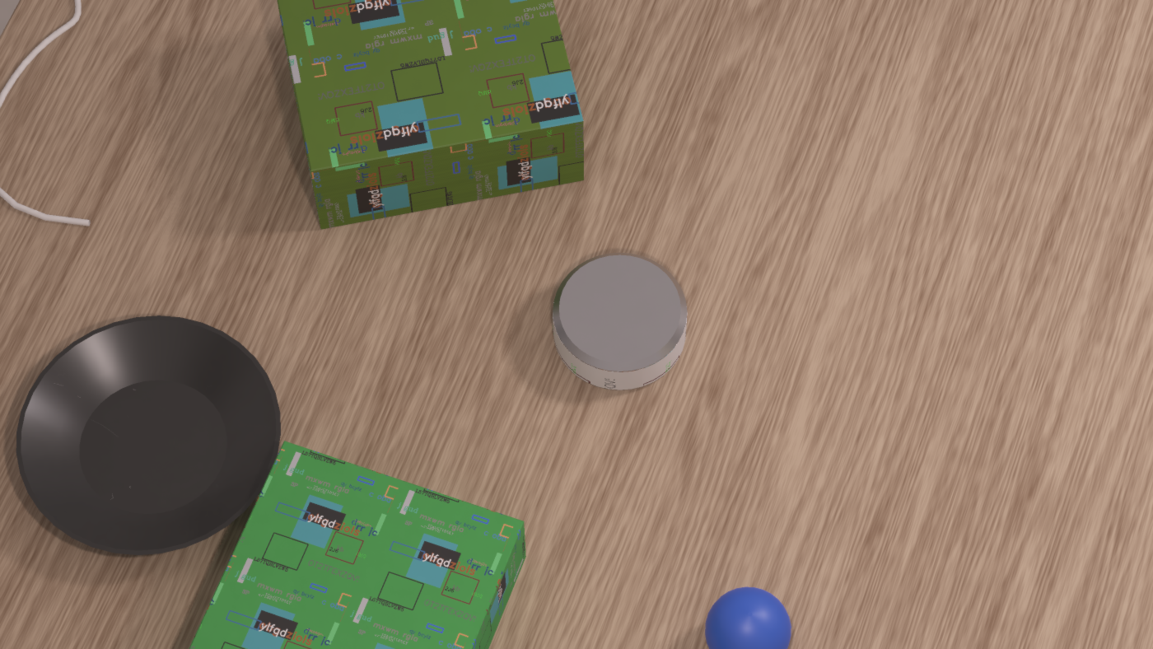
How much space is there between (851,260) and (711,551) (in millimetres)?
226

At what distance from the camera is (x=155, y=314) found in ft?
5.945

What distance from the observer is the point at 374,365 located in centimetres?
179.4

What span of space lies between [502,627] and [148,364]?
0.288 metres

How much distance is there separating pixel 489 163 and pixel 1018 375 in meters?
0.364

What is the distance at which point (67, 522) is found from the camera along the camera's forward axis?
1.722 metres

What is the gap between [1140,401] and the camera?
1.778m

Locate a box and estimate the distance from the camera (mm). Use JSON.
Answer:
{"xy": [430, 102], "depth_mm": 1795}

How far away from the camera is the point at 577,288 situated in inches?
70.03

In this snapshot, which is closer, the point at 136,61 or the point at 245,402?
the point at 245,402

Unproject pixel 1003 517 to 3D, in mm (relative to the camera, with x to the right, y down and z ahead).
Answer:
(265, 120, 1742)

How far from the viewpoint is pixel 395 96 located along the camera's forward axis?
5.897ft

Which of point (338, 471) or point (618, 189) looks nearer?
point (338, 471)

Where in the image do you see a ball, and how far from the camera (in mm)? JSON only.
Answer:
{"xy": [748, 621], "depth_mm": 1656}

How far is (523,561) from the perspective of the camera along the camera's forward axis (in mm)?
1727

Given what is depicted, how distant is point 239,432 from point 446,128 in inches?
9.19

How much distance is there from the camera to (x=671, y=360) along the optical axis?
1776 millimetres

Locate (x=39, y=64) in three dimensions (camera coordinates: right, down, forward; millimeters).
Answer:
(-364, -176, 1901)
